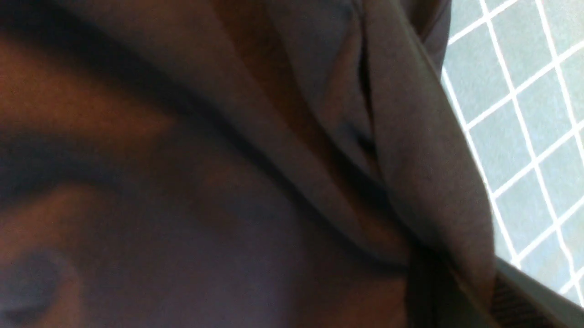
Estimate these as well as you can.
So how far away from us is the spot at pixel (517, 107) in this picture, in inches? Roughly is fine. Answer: The z-distance from the camera to the spot at pixel (517, 107) is 12 inches.
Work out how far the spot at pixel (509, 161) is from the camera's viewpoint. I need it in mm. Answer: Seen from the camera, the spot at pixel (509, 161) lies at a depth of 301 millimeters.
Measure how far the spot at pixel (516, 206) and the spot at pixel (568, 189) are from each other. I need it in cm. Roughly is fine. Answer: The real-world distance between the spot at pixel (516, 206) and the spot at pixel (568, 189) is approximately 6 centimeters.
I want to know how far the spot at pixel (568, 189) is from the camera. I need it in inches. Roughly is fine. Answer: In this image, the depth of the spot at pixel (568, 189) is roughly 13 inches.
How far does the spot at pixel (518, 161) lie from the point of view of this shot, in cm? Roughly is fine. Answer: The depth of the spot at pixel (518, 161) is 30 centimeters.
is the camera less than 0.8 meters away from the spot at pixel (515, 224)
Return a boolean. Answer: True
